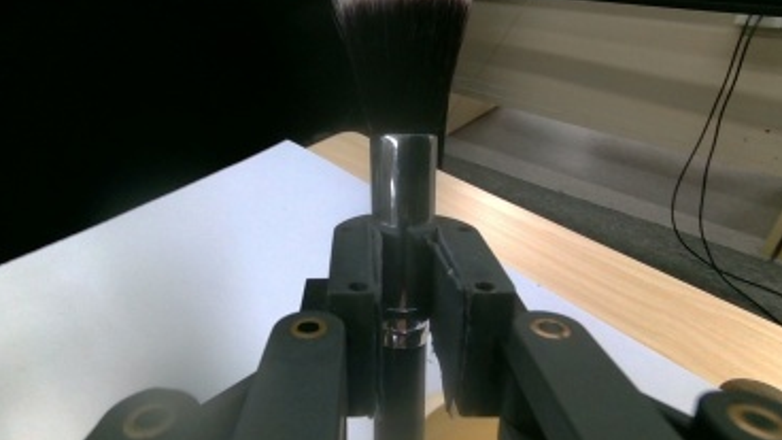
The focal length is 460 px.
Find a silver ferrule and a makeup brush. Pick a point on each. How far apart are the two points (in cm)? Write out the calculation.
Silver ferrule: pixel (402, 151), depth ~ 8.2 cm
Makeup brush: pixel (400, 9), depth ~ 7.7 cm
Difference across the image ~ 2.3 cm
Depth difference = 8.2 - 7.7 = 0.5 cm
Straight-line distance = sqrt(difference across the image**2 + depth difference**2) = sqrt(2.3**2 + 0.5**2) = 2.4 cm
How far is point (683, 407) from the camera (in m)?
0.28
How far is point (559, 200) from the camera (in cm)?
158.1
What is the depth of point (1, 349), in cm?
38.1
